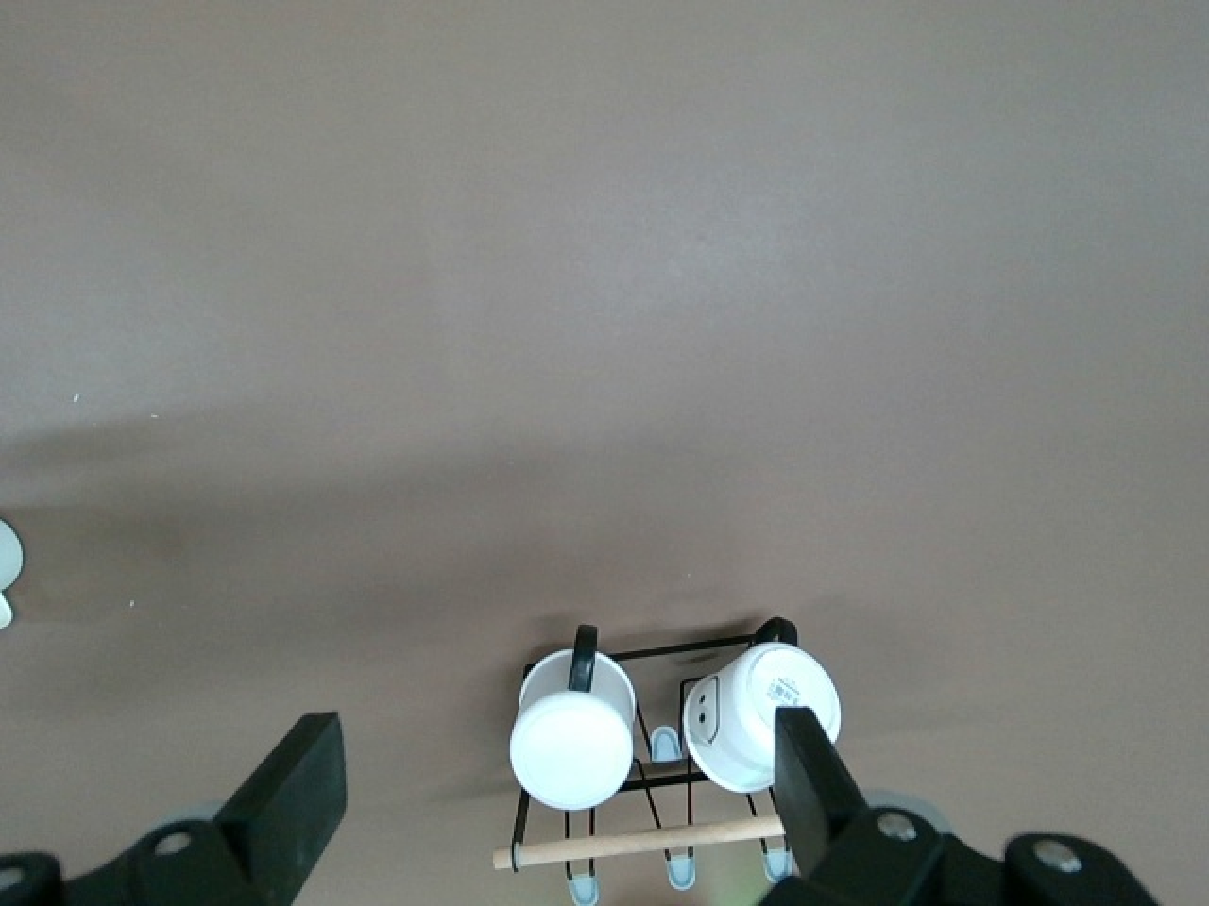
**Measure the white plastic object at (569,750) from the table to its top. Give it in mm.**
About 155 millimeters

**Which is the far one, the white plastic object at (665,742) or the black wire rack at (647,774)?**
The black wire rack

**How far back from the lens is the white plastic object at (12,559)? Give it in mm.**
About 626 millimeters

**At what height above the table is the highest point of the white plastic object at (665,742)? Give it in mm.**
About 132 millimeters

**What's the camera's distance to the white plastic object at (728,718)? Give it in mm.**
About 519 millimeters

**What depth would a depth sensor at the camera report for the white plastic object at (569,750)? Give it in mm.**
About 503 millimeters

